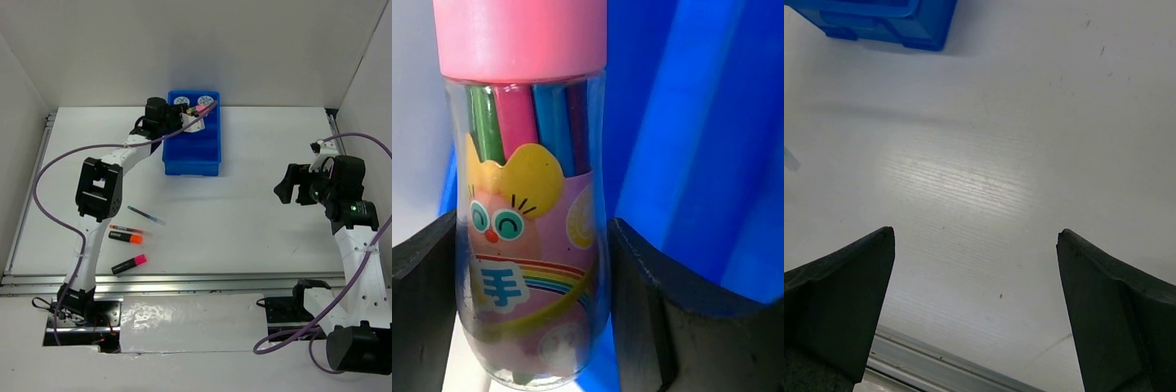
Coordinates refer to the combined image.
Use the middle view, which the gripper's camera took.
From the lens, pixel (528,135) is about 97 millimeters away.
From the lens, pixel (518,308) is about 112 millimeters away.
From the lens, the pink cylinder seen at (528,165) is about 100 millimeters away.
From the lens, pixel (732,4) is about 208 millimeters away.
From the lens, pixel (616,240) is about 122 millimeters away.
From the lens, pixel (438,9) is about 92 millimeters away.
